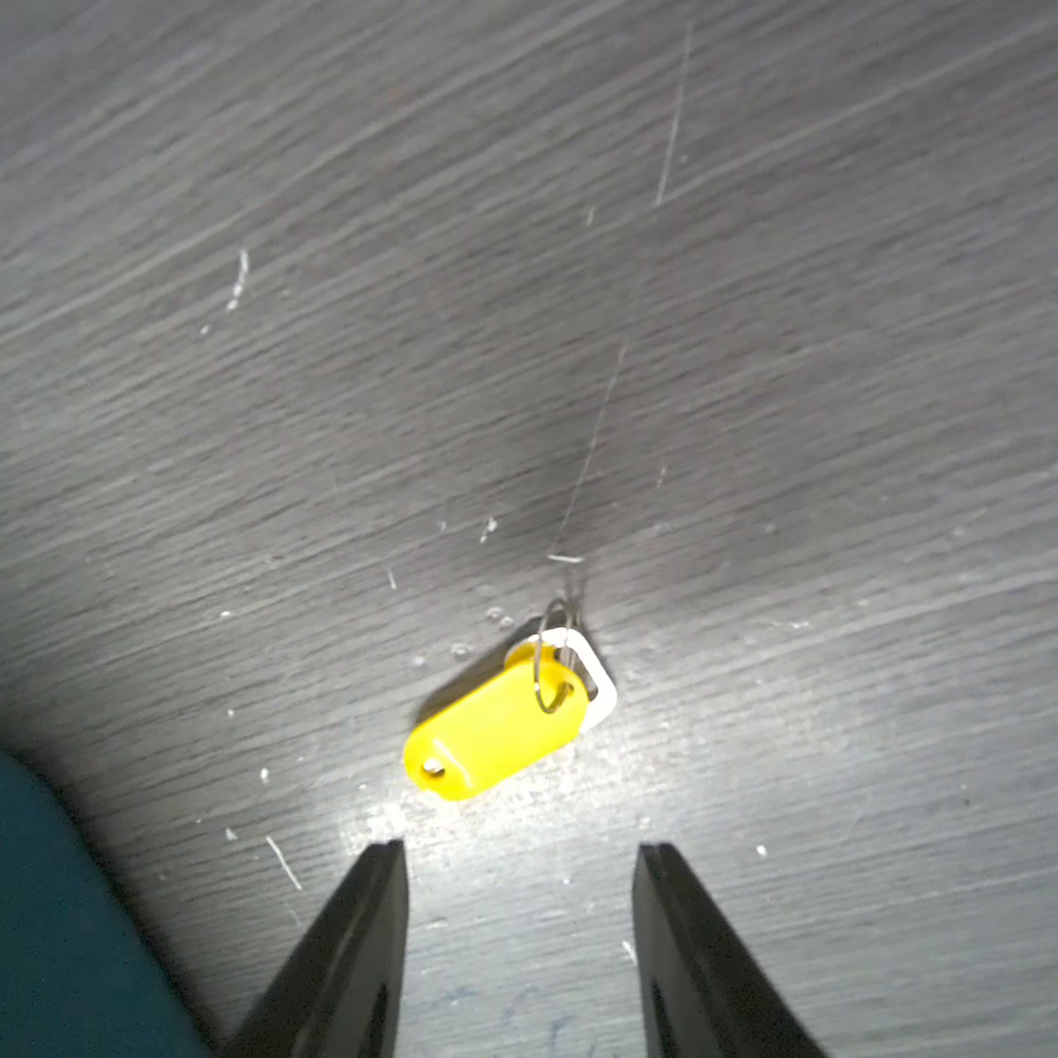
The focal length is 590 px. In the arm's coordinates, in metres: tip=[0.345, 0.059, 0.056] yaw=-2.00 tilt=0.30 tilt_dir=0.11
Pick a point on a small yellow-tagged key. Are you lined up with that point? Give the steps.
Small yellow-tagged key: pixel (511, 721)
Where the gripper would land: (570, 737)
Error right in the image: about -0.013 m
Error up in the image: about 0.003 m
Image right, in the arm's axes = (cos(yaw), sin(yaw)) = (cos(-2.00), sin(-2.00)) = (-0.416, -0.909)
Image up, in the arm's axes = (-sin(yaw), cos(yaw)) = (0.909, -0.416)
Move = error right * image right + error up * image up = -0.013 * (-0.416, -0.909) + 0.003 * (0.909, -0.416) = (0.008, 0.011) m
Goal = tip + move = (0.345, 0.059) + (0.008, 0.011) = (0.353, 0.070) m
Length of the move = sqrt(0.008^2 + 0.011^2) = 0.014 m
Lined up (within 0.02 m)? 0.014 < 0.02, so yes
